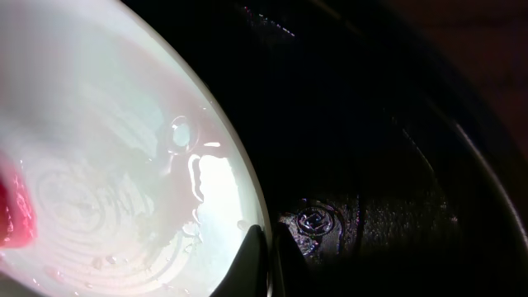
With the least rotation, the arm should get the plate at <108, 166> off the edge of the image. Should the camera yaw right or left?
right
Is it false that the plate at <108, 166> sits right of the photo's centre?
yes
